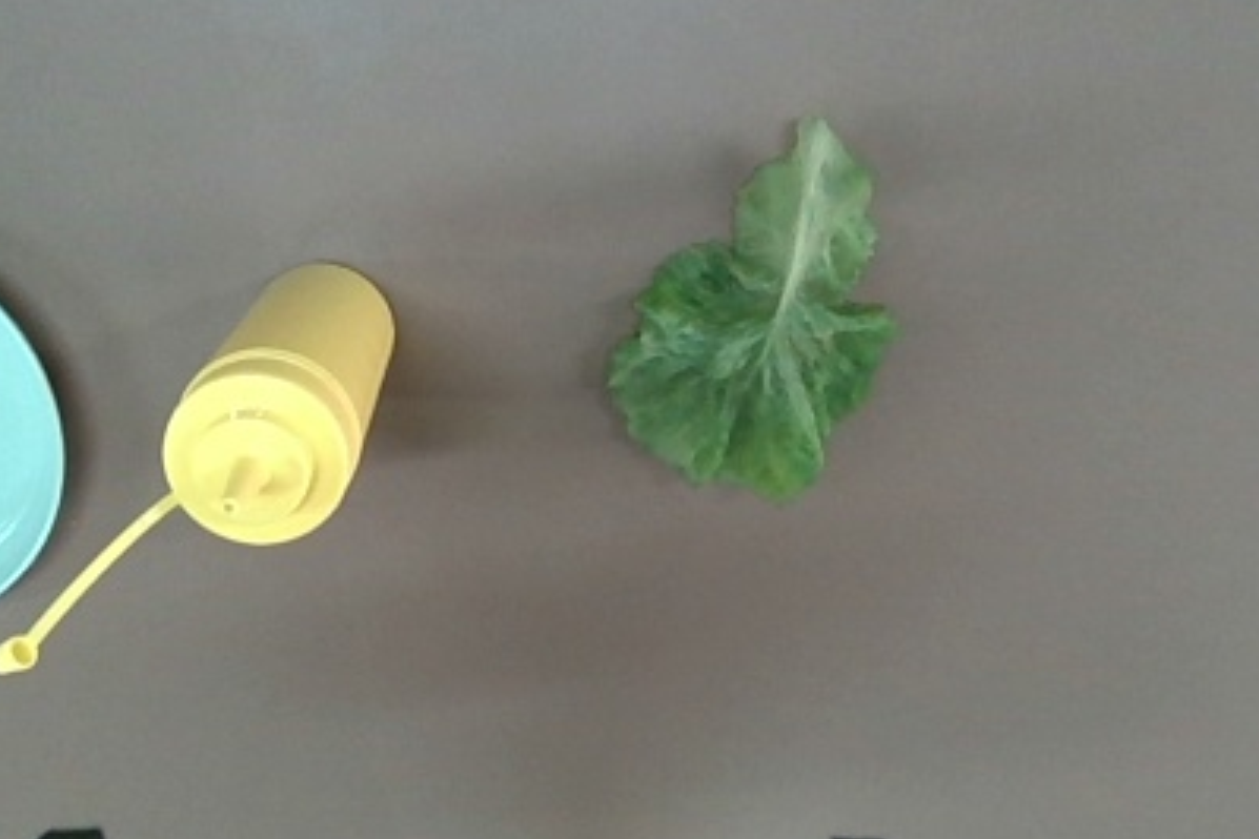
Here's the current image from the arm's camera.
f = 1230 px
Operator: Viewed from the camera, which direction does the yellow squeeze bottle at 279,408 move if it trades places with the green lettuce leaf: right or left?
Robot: Right
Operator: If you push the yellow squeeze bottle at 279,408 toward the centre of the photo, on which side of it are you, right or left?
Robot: Left
